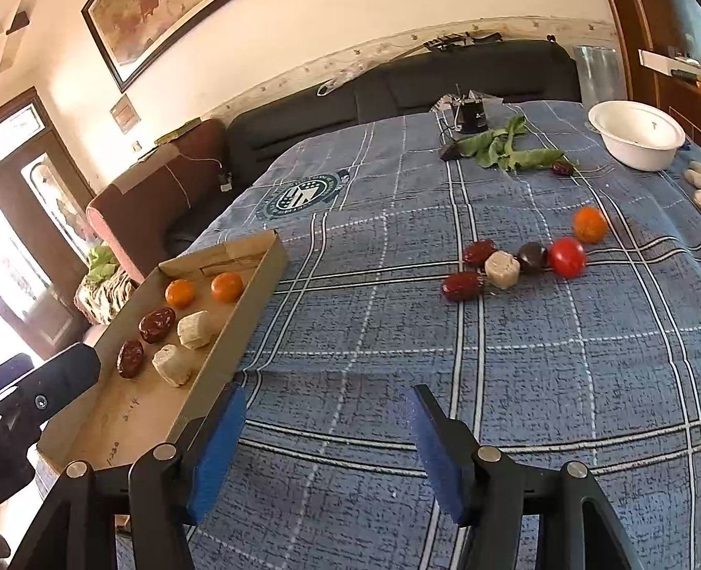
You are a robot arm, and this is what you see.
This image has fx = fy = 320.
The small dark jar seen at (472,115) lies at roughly 452 mm from the camera.
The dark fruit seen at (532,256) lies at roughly 215 mm from the camera.
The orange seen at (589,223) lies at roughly 209 mm from the camera.
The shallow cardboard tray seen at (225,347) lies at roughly 220 mm from the camera.
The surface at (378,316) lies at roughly 241 mm from the camera.
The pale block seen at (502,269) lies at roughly 215 mm from the camera.
